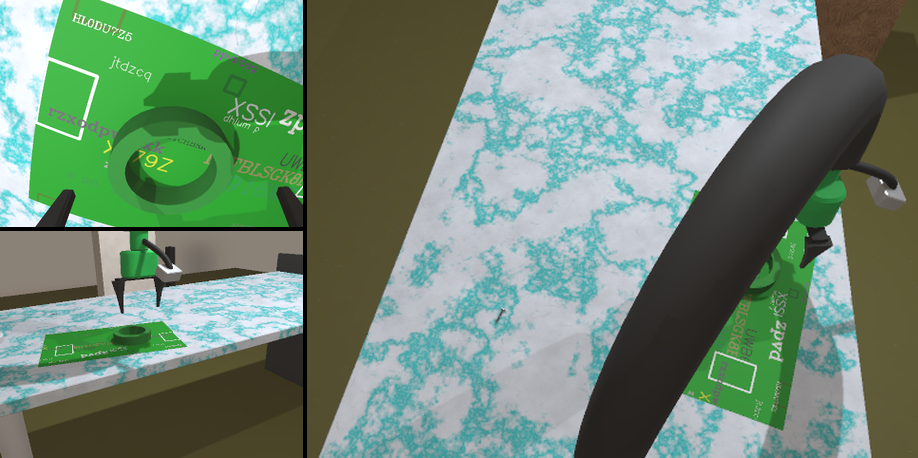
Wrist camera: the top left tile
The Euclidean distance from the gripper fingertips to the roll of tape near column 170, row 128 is 68 mm.
